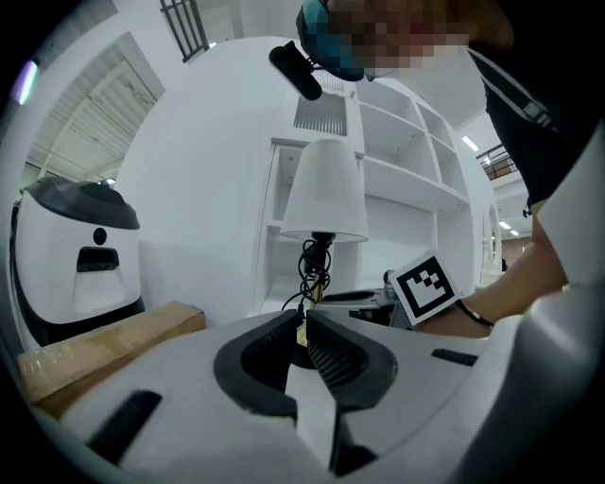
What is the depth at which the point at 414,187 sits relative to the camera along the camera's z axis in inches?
17.89

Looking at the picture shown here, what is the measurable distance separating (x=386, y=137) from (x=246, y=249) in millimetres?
853

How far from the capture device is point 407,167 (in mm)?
624

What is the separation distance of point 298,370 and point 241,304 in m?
0.43

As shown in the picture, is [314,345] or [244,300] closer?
[314,345]

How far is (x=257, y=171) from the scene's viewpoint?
0.58 m

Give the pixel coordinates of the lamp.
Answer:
(324,193)

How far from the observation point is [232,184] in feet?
1.87

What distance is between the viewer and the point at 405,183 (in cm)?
44.8

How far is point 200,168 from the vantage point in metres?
0.56

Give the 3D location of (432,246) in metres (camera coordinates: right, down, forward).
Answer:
(0.756, 0.029, 0.668)

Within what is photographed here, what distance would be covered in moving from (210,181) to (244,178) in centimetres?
16.7

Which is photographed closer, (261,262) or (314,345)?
(314,345)

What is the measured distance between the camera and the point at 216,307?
1.694 ft

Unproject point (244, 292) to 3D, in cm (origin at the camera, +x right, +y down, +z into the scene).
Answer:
(-23.8, 20.8, 53.6)

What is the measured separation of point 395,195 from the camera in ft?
1.80

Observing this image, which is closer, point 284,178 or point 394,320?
point 394,320

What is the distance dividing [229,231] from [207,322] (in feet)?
1.36
